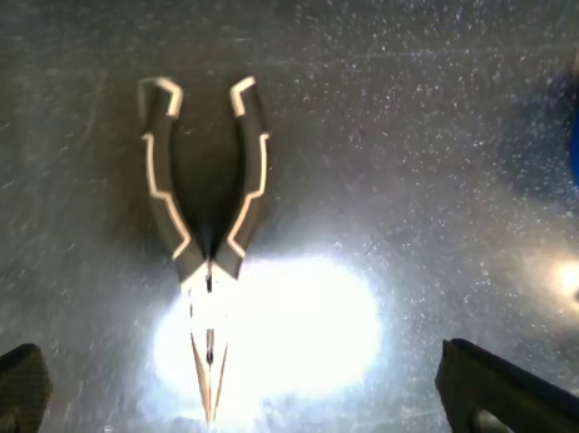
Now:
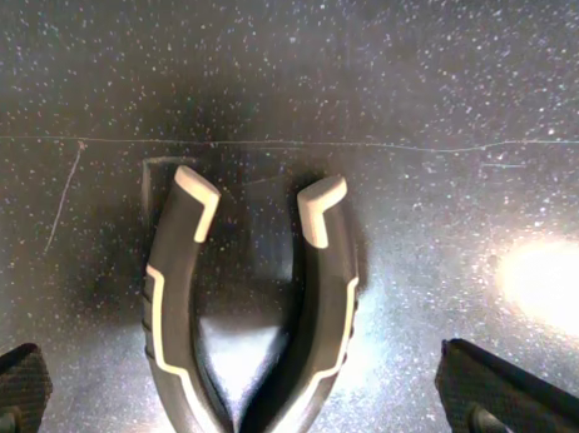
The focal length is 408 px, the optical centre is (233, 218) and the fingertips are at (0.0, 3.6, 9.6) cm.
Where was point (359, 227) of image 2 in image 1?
[270, 113]
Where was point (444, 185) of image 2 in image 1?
[321, 85]
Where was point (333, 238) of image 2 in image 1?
[247, 108]
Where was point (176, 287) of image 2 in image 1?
[159, 141]
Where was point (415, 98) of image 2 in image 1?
[295, 33]
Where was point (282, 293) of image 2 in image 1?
[228, 159]
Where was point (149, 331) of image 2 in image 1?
[146, 172]
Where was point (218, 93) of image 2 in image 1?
[178, 38]
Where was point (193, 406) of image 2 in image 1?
[176, 219]
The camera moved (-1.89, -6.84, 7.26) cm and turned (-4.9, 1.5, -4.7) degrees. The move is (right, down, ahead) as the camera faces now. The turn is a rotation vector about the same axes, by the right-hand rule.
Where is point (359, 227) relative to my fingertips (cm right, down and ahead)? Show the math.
In image 1: (270, 113)
Lens distortion: small
Without the rotation = (270, 113) rotated by (4.9, -1.5, 4.7) degrees = (270, 78)
Shift in y = 78 - 227 = -149 px
Pixels from centre = 78 - 218 = -140 px
Depth = (focal length · move down - pixels from centre · move ahead) / shift = (408 · (-6.84) - (-140) · 7.26) / (-149) = (-2790.72 - (-1016.4)) / (-149) = -1774.32 / (-149) = 11.9 cm
Right of the camera = (x - centre x) · depth / focal length = (359 - 233) · 11.9 / 408 = 3.7 cm
Down from the camera = (y - centre y) · depth / focal length = (227 - 218) · 11.9 / 408 = 0.3 cm
Offset = (right, down, depth) - fingertips = (3.7, 0.3, 11.9) - (0.0, 3.6, 9.6) = (3.7, -3.3, 2.3) cm
Would the fingertips close on that exact spot? no
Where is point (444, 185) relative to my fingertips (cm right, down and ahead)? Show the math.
In image 1: (321, 85)
Lens distortion: small
Without the rotation = (321, 85) rotated by (4.9, -1.5, 4.7) degrees = (325, 54)
Shift in y = 54 - 185 = -131 px
Pixels from centre = 54 - 218 = -164 px
Depth = (focal length · move down - pixels from centre · move ahead) / shift = (408 · (-6.84) - (-164) · 7.26) / (-131) = (-2790.72 - (-1190.64)) / (-131) = -1600.08 / (-131) = 12.2 cm
Right of the camera = (x - centre x) · depth / focal length = (444 - 233) · 12.2 / 408 = 6.3 cm
Down from the camera = (y - centre y) · depth / focal length = (185 - 218) · 12.2 / 408 = -1.0 cm
Offset = (right, down, depth) - fingertips = (6.3, -1.0, 12.2) - (0.0, 3.6, 9.6) = (6.3, -4.6, 2.6) cm
Would the fingertips close on that exact spot? no
